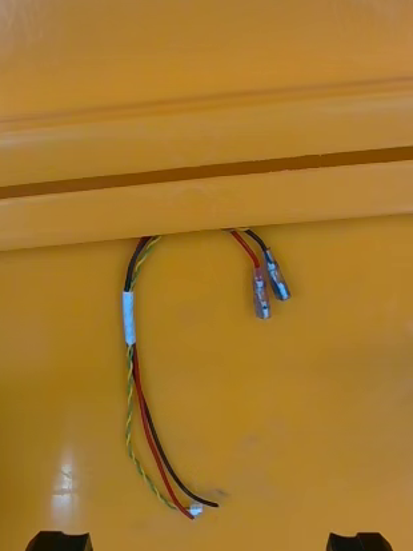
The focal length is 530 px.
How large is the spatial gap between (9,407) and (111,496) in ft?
0.22

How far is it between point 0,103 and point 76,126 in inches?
3.08

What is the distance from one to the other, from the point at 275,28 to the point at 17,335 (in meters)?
0.17

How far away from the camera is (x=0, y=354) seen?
236mm

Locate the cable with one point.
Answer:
(132, 328)

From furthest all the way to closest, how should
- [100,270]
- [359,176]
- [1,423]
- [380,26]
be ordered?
1. [1,423]
2. [100,270]
3. [380,26]
4. [359,176]

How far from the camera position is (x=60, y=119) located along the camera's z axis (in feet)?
0.67

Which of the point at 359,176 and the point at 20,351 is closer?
the point at 359,176

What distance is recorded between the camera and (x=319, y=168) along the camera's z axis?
0.15 metres

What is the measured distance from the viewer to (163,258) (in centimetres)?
22.3

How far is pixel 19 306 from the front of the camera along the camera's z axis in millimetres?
229

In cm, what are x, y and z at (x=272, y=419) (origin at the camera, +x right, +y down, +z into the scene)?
(3.1, 6.8, 24.4)

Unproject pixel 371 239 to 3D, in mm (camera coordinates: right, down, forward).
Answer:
(68, -15, 219)

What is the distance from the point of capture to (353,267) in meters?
0.22

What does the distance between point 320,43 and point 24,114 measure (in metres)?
0.12

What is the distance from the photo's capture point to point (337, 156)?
14.9 centimetres

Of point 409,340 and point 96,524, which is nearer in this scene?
point 409,340

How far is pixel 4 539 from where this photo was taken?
0.27 meters
